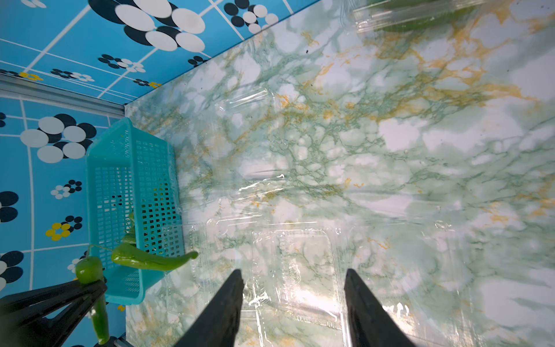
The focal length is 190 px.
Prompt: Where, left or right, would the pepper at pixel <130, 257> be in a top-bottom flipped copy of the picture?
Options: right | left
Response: left

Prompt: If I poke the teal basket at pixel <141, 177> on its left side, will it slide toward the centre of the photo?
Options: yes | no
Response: yes

